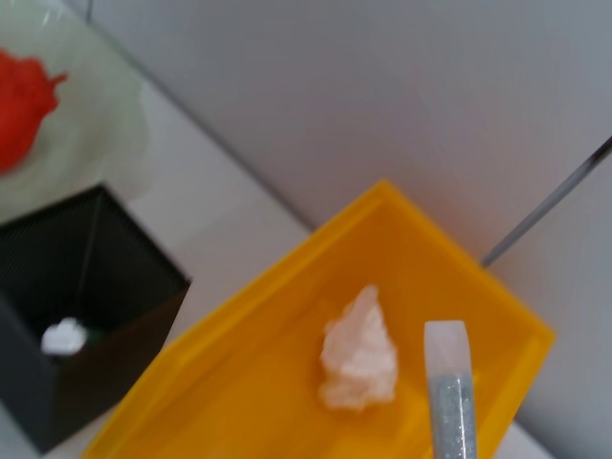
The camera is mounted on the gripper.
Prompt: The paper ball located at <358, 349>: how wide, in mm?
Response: 48 mm

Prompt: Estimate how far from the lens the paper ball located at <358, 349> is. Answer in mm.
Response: 367 mm

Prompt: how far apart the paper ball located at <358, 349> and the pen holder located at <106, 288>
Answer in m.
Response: 0.156 m

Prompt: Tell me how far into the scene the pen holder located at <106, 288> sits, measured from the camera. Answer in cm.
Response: 33.0 cm

